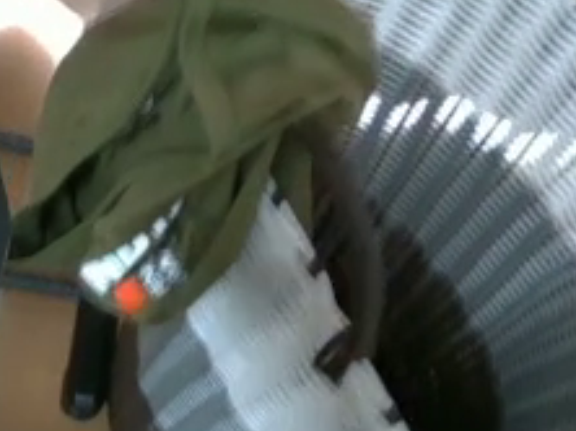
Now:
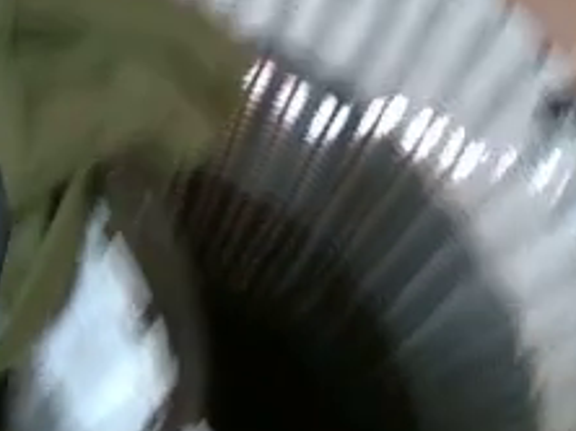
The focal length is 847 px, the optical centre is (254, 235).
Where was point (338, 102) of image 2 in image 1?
[417, 95]
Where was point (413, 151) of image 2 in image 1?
[487, 140]
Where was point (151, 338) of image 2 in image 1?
[320, 288]
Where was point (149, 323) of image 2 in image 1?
[316, 275]
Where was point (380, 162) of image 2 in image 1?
[454, 150]
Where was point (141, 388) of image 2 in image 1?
[306, 333]
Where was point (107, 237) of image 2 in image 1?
[274, 204]
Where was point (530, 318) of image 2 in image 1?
out of view
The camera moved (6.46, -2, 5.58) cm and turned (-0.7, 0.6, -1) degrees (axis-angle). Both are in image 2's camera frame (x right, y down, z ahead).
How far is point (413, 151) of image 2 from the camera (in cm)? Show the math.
Match in image 1: (487, 140)
Lens distortion: small
With the camera's turn undone = (487, 140) rotated by (0.7, -0.6, 1) degrees = (480, 134)
Shift in x = 480 − 413 = 67 px
Pixels from centre = 480 − 254 = 226 px
Depth = (focal length × move right − pixels from centre × move ahead) ÷ shift = (847 × 6.46 − 226 × 5.58) ÷ 67 = (5471.62 − 1261.08) ÷ 67 = 4210.54 ÷ 67 = 62.8 cm
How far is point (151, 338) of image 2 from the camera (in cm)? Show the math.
Match in image 1: (320, 288)
Lens distortion: small
With the camera's turn undone = (320, 288) rotated by (0.7, -0.6, 1) degrees = (310, 279)
Shift in x = 310 − 151 = 159 px
Pixels from centre = 310 − 254 = 56 px
Depth = (focal length × move right − pixels from centre × move ahead) ÷ shift = (847 × 6.46 − 56 × 5.58) ÷ 159 = (5471.62 − 312.48) ÷ 159 = 5159.14 ÷ 159 = 32.4 cm
